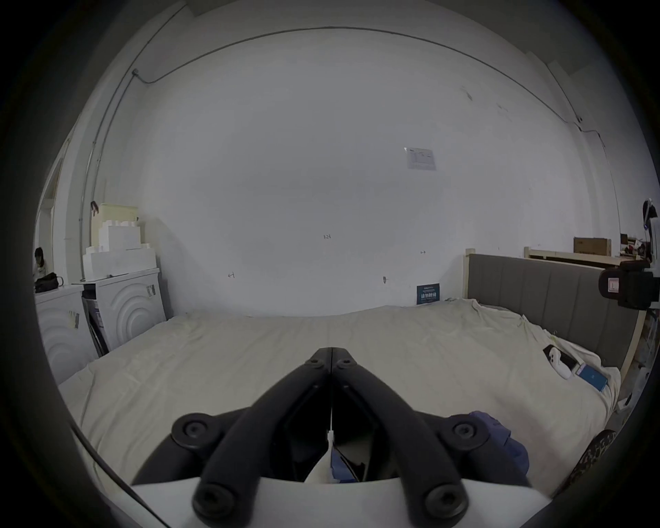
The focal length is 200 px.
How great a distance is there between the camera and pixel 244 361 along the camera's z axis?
620 mm

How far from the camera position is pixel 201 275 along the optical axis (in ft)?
3.844

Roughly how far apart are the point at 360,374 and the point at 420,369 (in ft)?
1.960

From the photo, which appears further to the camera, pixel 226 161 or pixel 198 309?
pixel 198 309

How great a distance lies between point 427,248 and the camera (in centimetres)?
117.0

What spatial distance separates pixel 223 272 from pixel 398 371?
1161 mm

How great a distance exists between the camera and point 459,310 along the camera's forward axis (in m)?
0.913

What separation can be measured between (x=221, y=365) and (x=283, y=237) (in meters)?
0.794

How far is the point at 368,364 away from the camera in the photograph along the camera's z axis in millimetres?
596

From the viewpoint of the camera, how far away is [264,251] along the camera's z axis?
116.2 cm

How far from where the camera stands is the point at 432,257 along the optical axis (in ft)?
3.856

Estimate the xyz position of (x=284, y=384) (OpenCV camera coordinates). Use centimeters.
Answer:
(-2.0, 5.1, 7.0)

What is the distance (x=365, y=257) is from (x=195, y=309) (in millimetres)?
1261

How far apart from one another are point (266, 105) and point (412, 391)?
1.773 meters

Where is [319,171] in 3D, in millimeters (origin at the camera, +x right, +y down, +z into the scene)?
(-69, -581, 1120)

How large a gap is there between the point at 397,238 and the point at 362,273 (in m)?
0.315

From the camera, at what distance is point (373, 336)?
0.803 m

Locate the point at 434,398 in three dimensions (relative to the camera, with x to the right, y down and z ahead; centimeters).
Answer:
(27.3, 35.4, 38.6)

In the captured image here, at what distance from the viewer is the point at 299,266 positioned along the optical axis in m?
1.173
